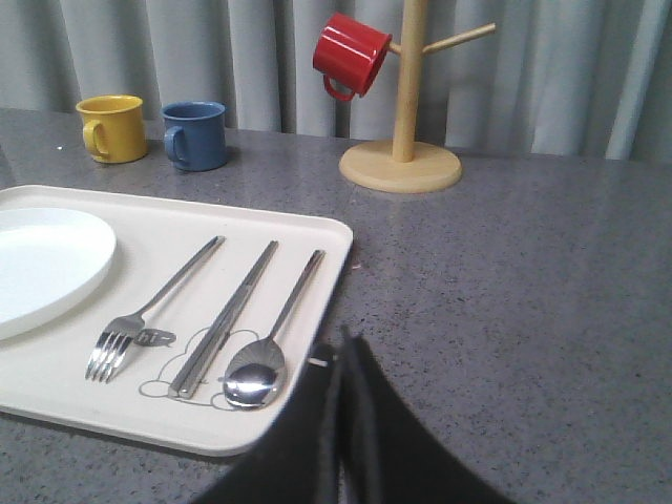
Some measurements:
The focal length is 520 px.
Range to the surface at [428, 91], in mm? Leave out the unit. 707
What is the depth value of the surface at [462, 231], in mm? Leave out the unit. 499
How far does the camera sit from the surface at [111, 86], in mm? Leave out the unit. 810
